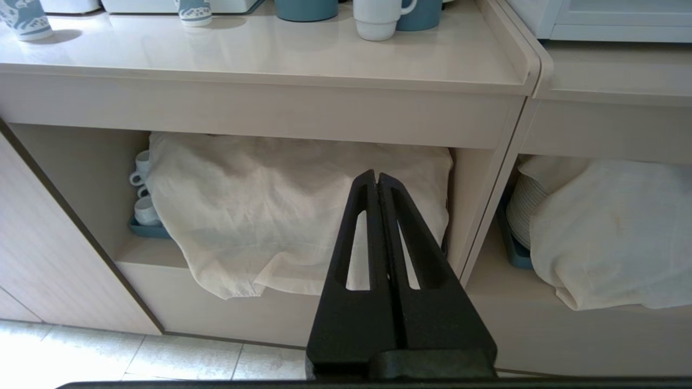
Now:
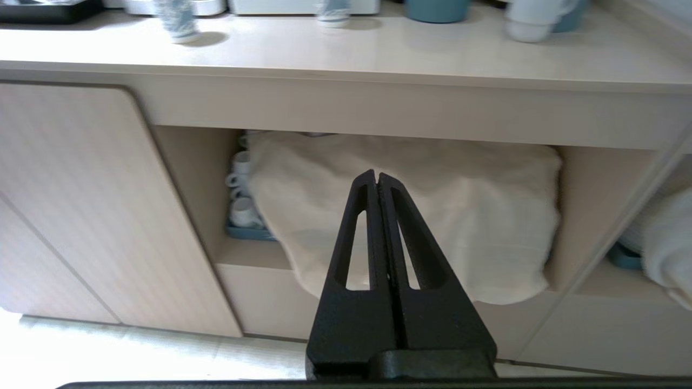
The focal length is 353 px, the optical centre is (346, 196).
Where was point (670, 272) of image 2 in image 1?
[558, 271]
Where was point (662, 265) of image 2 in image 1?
[552, 264]
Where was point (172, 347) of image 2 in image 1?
[95, 346]
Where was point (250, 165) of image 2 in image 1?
[150, 164]
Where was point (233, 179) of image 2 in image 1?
[137, 178]
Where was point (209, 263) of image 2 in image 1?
[108, 262]
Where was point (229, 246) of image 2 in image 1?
[133, 244]
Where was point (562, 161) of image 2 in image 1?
[453, 161]
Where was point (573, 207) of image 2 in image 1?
[457, 207]
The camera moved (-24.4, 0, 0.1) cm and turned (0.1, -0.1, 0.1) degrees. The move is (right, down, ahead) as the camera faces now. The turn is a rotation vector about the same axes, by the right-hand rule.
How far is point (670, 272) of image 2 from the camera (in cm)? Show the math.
In image 1: (558, 271)
Lens distortion: small
Without the rotation = (558, 271) rotated by (-0.1, 0.1, -0.1) degrees = (559, 271)
Shift in x = 559 - 670 = -111 px
Pixels from centre = 559 - 346 = 213 px
Depth = (focal length × move right - pixels from centre × move ahead) / shift = (353 × (-24.4) - 213 × 0.1) / (-111) = (-8613.2 - 21.3) / (-111) = -8634.5 / (-111) = 77.8 cm
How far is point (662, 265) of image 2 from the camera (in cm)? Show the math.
In image 1: (552, 264)
Lens distortion: small
Without the rotation = (552, 264) rotated by (-0.1, 0.1, -0.1) degrees = (553, 264)
Shift in x = 553 - 662 = -109 px
Pixels from centre = 553 - 346 = 207 px
Depth = (focal length × move right - pixels from centre × move ahead) / shift = (353 × (-24.4) - 207 × 0.1) / (-109) = (-8613.2 - 20.7) / (-109) = -8633.9 / (-109) = 79.2 cm
